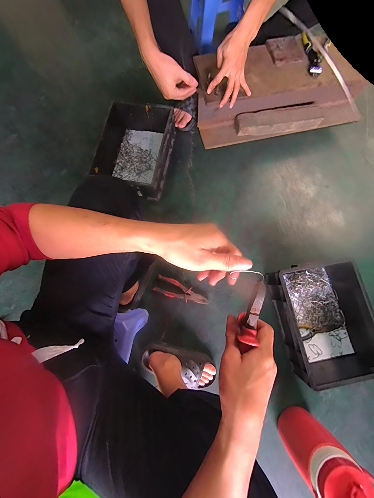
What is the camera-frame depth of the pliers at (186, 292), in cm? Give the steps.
Edge pixels: (158, 278), (208, 300)
True size across the view ≈ 19.5 cm
Size in the image = sqrt((208 - 158)^2 + (300 - 278)^2) = 55 px
Focal length ≈ 180 px
Depth = focal length * true size / size in the image = 180 * 19.5 / 55 = 63.8 cm
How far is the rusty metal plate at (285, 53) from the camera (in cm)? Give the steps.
Edge pixels: (268, 53), (302, 45)
True size across the view ≈ 11.6 cm
Size in the image = sqrt((302 - 268)^2 + (53 - 45)^2) = 35 px
Depth = focal length * true size / size in the image = 180 * 11.6 / 35 = 59.7 cm
